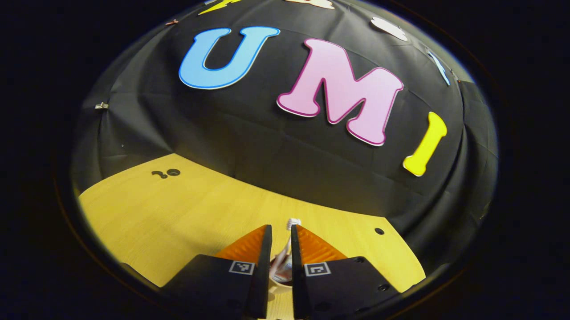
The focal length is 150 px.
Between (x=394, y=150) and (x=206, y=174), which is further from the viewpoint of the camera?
(x=206, y=174)

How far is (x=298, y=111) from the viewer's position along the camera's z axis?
0.348 metres

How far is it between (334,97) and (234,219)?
443 mm

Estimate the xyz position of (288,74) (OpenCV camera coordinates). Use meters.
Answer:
(0.011, -0.263, 0.301)

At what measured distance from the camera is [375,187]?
17.15 inches

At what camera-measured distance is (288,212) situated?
1.416ft

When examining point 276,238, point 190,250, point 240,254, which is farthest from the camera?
point 276,238

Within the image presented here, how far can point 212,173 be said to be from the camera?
1.627ft

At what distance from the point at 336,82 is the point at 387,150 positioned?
0.278 metres

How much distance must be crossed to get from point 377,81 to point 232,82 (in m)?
0.412

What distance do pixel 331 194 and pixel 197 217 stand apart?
16.92 inches

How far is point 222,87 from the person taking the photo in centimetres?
32.7

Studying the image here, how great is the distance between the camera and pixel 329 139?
380 mm

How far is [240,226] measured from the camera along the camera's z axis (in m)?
0.313

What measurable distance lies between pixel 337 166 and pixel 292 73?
0.333m

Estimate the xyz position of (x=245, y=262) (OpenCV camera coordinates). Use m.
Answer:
(-0.024, 0.070, 0.067)

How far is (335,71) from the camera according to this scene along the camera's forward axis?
28.2 cm

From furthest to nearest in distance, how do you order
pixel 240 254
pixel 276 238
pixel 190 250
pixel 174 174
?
pixel 174 174 > pixel 276 238 > pixel 190 250 > pixel 240 254

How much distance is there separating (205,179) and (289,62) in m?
0.492

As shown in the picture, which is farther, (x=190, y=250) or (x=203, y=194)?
(x=203, y=194)

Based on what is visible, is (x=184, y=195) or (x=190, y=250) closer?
(x=190, y=250)

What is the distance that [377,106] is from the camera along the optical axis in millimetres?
311

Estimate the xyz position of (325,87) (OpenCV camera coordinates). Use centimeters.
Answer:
(10.7, -22.3, 30.8)
